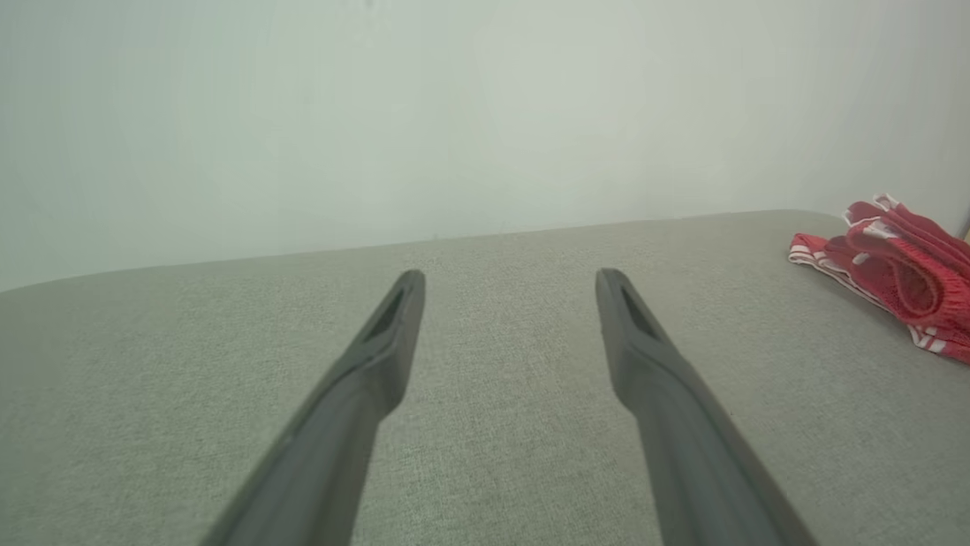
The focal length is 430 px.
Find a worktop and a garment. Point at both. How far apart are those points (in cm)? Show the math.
Worktop: pixel (116, 358), depth ≈ 27.6 cm
Garment: pixel (928, 289), depth ≈ 31.8 cm
Offset in the image plane ≈ 59.6 cm
Depth offset = 31.8 - 27.6 = 4.2 cm
Distance = √(offset in the image plane² + depth offset²) = √(59.6² + 4.2²) = 59.7 cm
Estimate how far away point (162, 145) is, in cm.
50.6
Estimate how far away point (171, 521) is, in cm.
18.7
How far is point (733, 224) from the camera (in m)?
0.544
